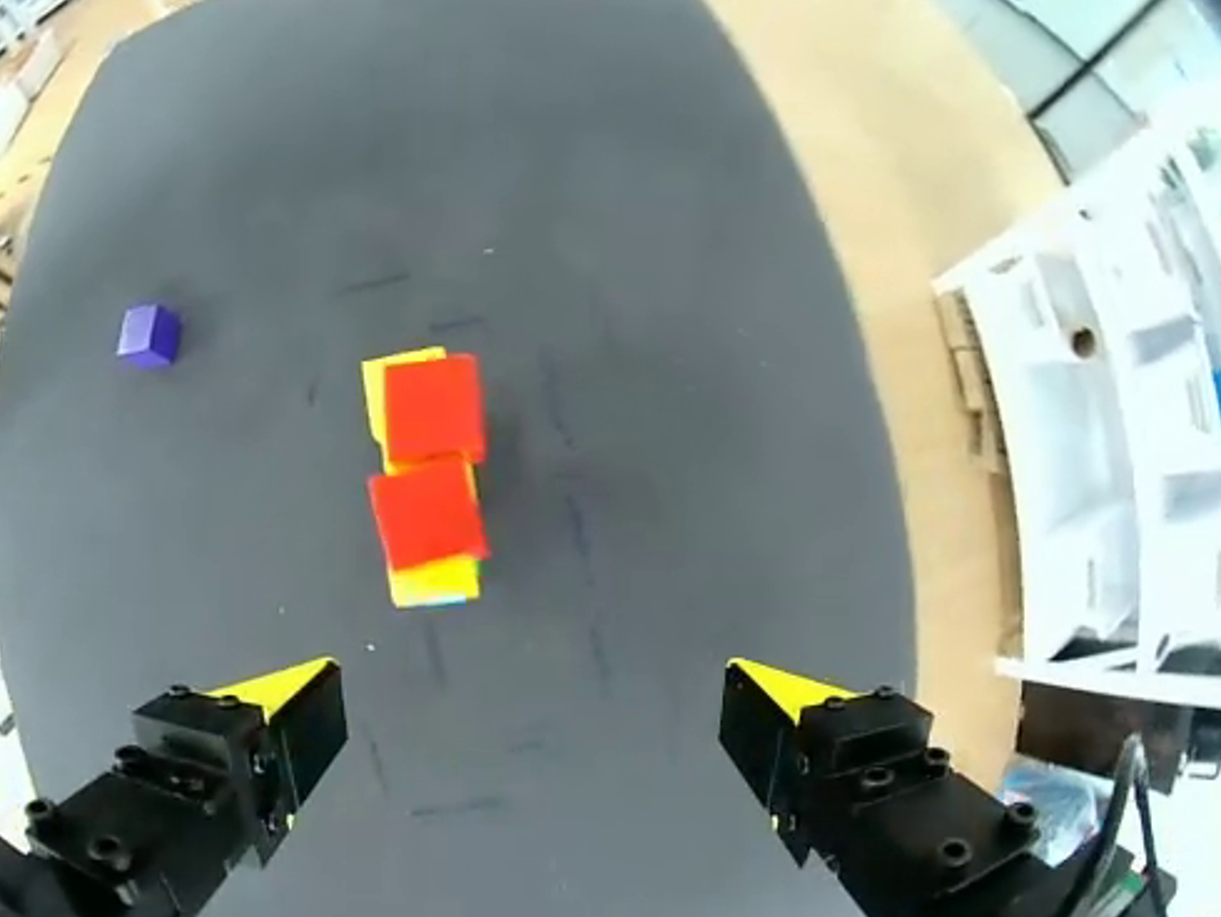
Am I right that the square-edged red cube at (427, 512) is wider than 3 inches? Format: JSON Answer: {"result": false}
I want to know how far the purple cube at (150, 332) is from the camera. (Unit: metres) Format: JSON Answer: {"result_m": 0.236}
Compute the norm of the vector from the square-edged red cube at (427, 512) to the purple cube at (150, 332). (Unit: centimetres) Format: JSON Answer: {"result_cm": 23.9}
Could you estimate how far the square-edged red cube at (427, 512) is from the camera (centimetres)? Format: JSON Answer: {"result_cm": 15.3}
